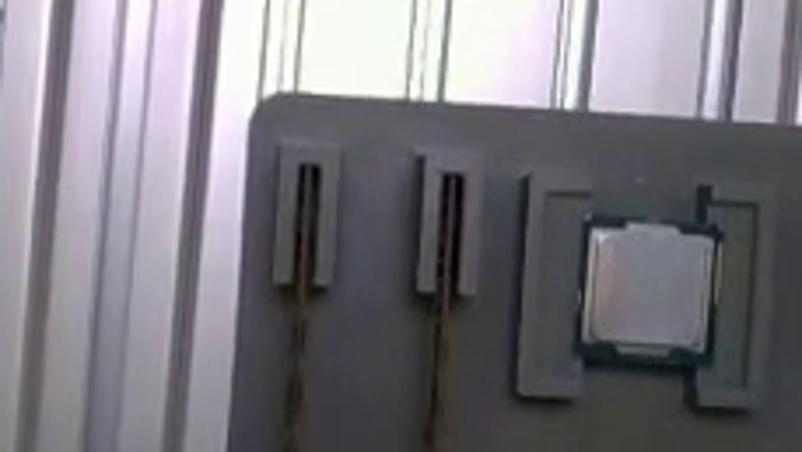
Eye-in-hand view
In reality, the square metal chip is 3.5 cm wide.
